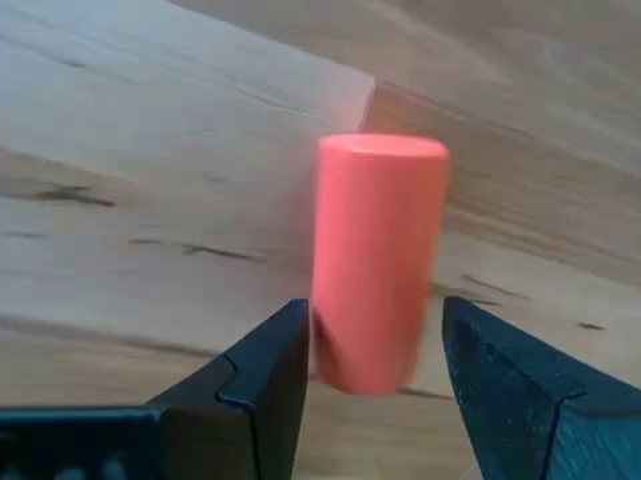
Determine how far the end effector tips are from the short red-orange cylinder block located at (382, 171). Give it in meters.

0.039 m

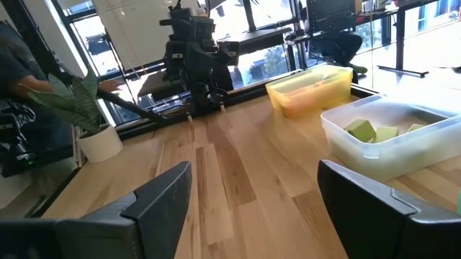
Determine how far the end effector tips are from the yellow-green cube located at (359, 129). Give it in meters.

0.321 m

